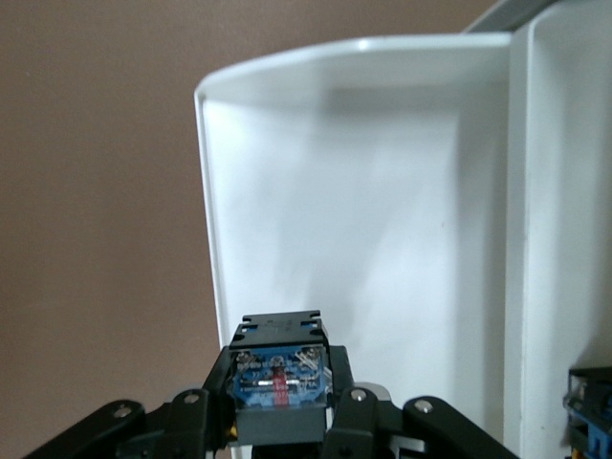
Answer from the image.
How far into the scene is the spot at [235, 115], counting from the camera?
202 mm
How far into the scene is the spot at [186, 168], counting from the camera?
280 mm
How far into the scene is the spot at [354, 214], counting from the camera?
217 mm
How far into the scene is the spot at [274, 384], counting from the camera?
129 mm
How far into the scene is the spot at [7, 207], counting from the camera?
273 mm
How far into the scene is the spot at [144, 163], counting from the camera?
277 mm
